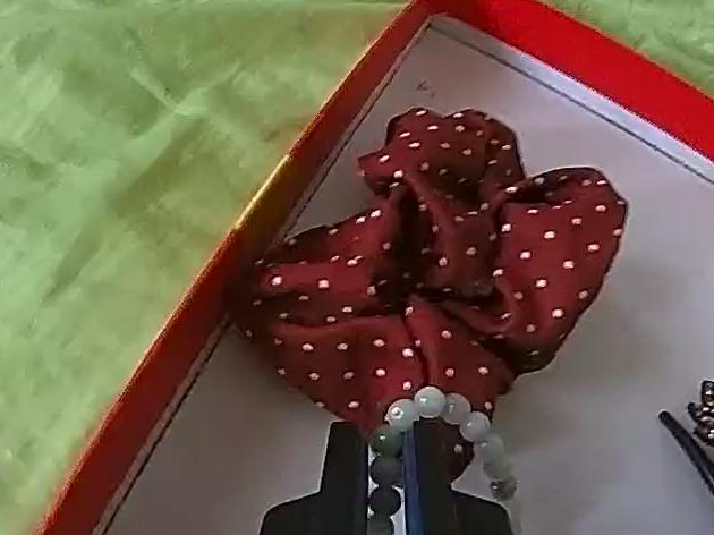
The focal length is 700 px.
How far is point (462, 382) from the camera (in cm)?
14.3
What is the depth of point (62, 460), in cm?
14.1
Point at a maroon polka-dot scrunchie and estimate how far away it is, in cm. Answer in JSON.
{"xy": [451, 254], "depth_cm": 15.4}
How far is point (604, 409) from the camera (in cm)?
17.7
